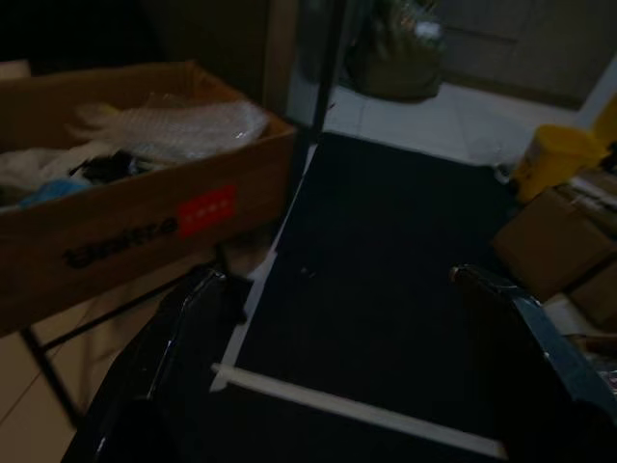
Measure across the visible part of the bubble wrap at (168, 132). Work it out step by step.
True span ≈ 29.8 cm
Endpoints: (73, 134), (262, 131)
Span in the image = √((262 − 73)² + (134 − 131)²) = 189 px
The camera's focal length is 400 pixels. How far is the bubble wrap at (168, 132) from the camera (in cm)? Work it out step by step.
Distance from the camera = focal length × true span / span in the image = 400 × 29.8 / 189 = 63.1 cm
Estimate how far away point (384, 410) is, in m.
0.885
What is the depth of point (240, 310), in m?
1.020
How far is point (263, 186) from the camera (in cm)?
64.9
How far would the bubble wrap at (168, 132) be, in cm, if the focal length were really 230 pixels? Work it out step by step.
Distance from the camera = focal length × true span / span in the image = 230 × 29.8 / 189 = 36.3 cm
